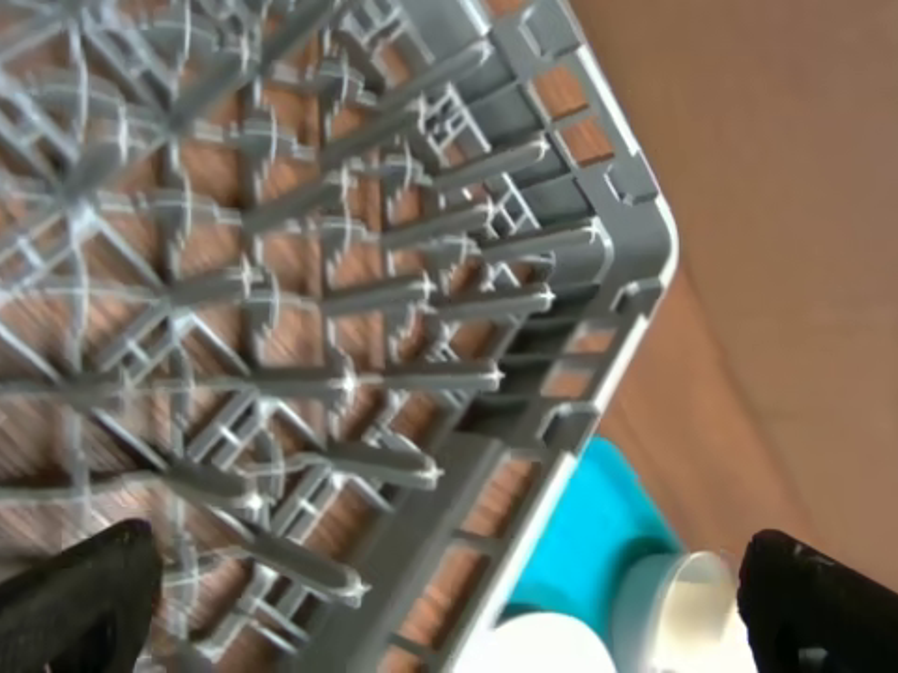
I can touch the white bowl at pixel <678, 595> with my fingertips by moving seventeen centimetres right, thirty centimetres down and twenty-five centimetres forward.
